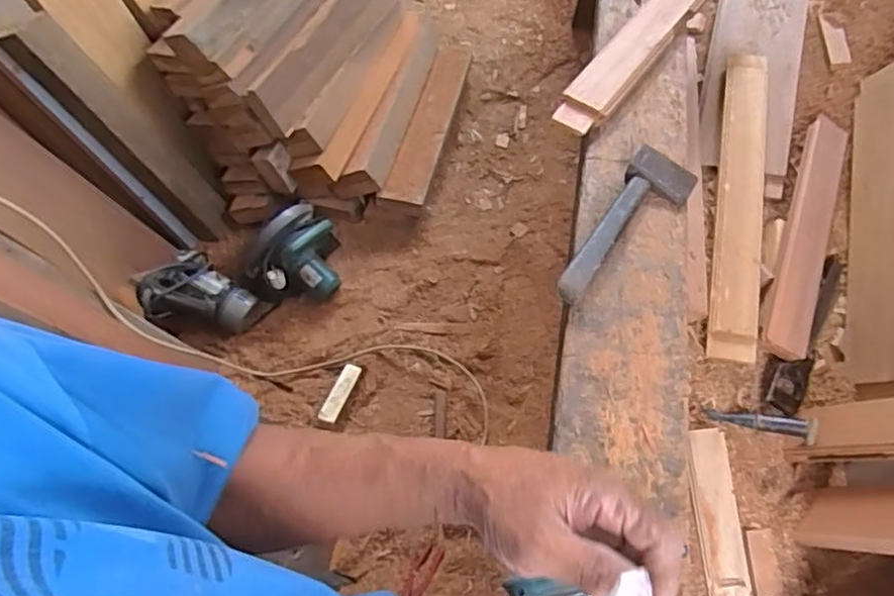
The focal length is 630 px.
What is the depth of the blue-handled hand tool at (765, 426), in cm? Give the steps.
Edge pixels: (703, 409), (814, 433)
Real size parallel to the image plane: about 20.1 cm
Size in pixels = sqrt((814 - 703)^2 + (433 - 409)^2) = 114 px
Depth = focal length * real size / size in pixels = 630 * 20.1 / 114 = 111.1 cm
